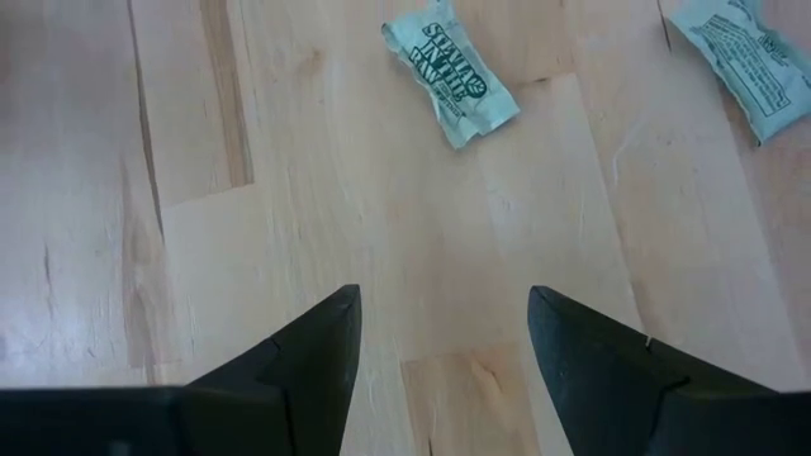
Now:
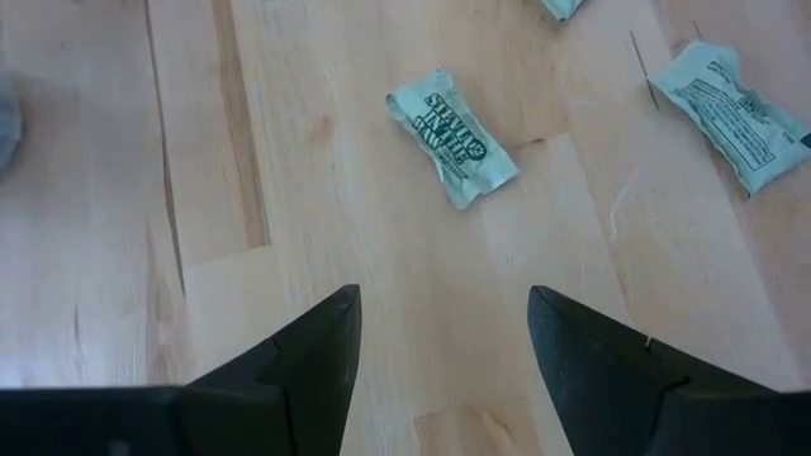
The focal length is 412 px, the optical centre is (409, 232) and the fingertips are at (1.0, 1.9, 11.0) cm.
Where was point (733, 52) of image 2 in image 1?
out of view
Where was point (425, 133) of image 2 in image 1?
[421, 66]
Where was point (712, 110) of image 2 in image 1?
[730, 50]
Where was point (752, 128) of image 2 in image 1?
[769, 70]
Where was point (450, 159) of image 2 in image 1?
[447, 95]
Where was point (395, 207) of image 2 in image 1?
[388, 145]
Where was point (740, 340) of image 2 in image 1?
[737, 293]
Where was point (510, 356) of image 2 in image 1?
[501, 304]
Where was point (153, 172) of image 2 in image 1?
[127, 106]
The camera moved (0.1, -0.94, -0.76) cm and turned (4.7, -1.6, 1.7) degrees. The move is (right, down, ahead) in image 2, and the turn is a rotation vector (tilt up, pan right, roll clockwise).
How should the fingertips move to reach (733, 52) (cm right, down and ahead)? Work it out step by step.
Match in image 1: out of view, so can't triangulate
Depth by eye ≈ 14.7 cm
Right of the camera ≈ 11.7 cm
Down from the camera ≈ -6.5 cm
Offset = (right, down, depth) − fingertips = (11.7, -6.5, 14.7) − (1.0, 1.9, 11.0) = (10.7, -8.4, 3.7) cm
Between the fingers? no
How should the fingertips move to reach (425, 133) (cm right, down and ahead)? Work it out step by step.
Match in image 1: (421, 66)
Lens distortion: small
Corrected for the turn = (421, 66) rotated by (-4.7, 1.6, -1.7) degrees = (428, 104)
Shift in y = 104 − 133 = -29 px
Pixels from centre = 104 − 232 = -128 px
Depth = (focal length × move down − pixels from centre × move ahead) / shift = (412 × (-0.94) − (-128) × (-0.76)) / (-29) = (-387.28 − 97.28) / (-29) = -484.56 / (-29) = 16.7 cm
Right of the camera = (x − centre x) × depth / focal length = (425 − 409) × 16.7 / 412 = 0.6 cm
Down from the camera = (y − centre y) × depth / focal length = (133 − 232) × 16.7 / 412 = -4.0 cm
Offset = (right, down, depth) − fingertips = (0.6, -4.0, 16.7) − (1.0, 1.9, 11.0) = (-0.4, -5.9, 5.7) cm
Between the fingers? no
